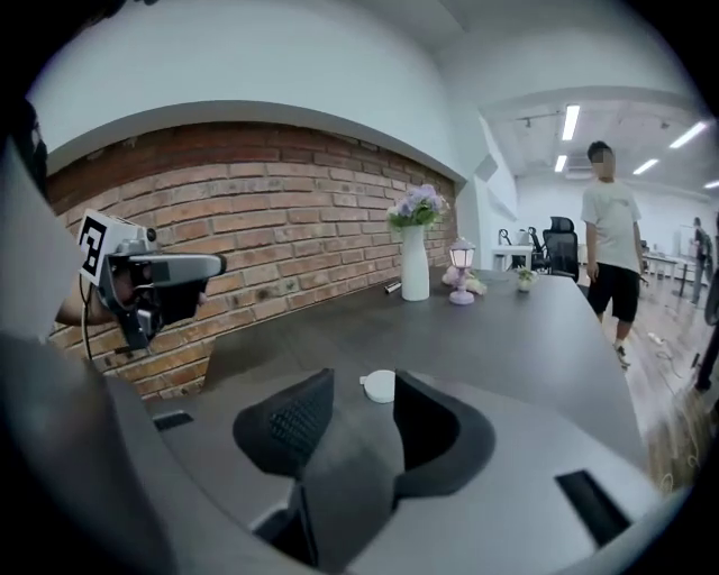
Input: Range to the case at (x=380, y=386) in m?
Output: 0.208
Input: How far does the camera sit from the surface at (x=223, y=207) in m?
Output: 0.398
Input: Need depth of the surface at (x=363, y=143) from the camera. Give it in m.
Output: 0.659
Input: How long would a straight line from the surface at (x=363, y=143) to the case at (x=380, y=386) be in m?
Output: 0.937
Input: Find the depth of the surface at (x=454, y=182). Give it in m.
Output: 1.216
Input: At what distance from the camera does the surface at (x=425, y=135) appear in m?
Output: 0.732
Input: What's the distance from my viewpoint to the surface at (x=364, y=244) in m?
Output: 0.740
